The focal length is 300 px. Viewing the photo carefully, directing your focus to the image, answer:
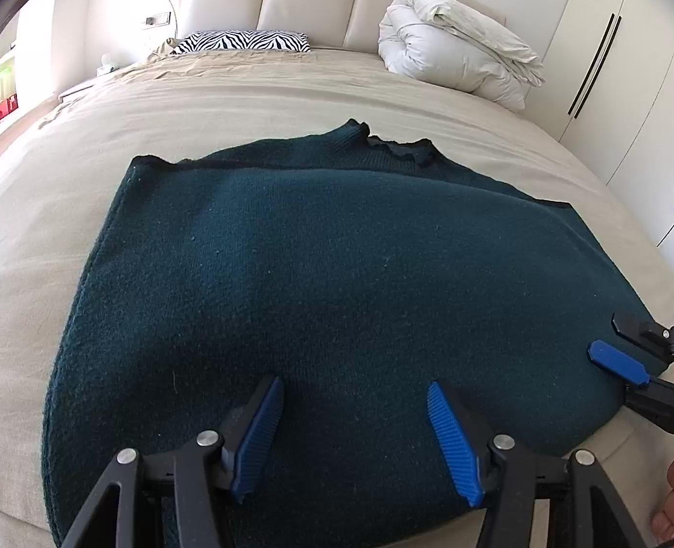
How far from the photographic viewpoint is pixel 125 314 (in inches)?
4.38

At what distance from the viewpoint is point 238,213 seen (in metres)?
0.165

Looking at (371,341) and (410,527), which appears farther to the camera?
(371,341)

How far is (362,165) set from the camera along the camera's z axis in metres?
0.241

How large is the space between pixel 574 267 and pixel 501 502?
250 mm

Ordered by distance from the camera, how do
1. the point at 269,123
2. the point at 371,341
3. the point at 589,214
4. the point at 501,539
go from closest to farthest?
the point at 501,539, the point at 371,341, the point at 269,123, the point at 589,214

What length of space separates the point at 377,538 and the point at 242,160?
24.3cm

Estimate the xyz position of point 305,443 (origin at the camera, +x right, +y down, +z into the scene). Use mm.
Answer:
(-12, 60, 94)

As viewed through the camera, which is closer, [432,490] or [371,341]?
[432,490]

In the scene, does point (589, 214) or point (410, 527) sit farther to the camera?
point (589, 214)

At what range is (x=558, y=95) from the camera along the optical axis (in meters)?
1.372

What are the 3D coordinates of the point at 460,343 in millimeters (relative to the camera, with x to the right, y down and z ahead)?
(60, 33, 133)

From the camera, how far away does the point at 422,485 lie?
87 millimetres

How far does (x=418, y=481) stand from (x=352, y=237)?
12.7 cm

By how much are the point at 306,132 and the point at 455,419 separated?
0.312 m

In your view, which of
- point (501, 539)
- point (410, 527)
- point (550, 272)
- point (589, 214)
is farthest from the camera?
point (589, 214)

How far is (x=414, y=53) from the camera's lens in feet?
2.852

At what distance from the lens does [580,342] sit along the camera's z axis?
150 millimetres

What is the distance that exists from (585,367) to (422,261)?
5.29 inches

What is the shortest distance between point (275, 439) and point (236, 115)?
358 mm

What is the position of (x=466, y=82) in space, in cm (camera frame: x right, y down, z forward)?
(48.8, -77.1, 91.5)

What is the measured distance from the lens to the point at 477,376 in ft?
0.402

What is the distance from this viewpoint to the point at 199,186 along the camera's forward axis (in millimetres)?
179
